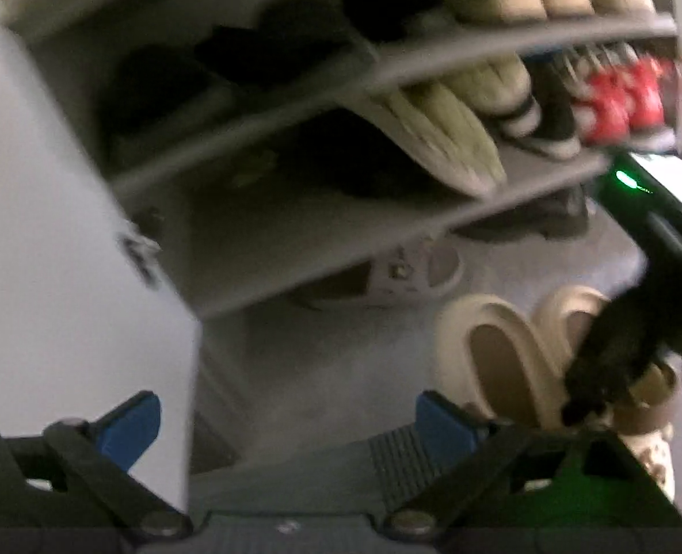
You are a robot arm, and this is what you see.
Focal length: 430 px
The 3D distance between pixel (437, 128) and pixel (212, 419) comes to 44 cm.
The 3D distance between pixel (486, 161) and pixel (54, 462) comes to 47 cm.
The 3D distance between pixel (302, 402) and pixel (514, 125) comes to 48 cm.
Pixel (302, 402) sits deeper in the scene than pixel (437, 128), by 15 cm.
Measured from the camera, pixel (486, 161) is 45 cm away.
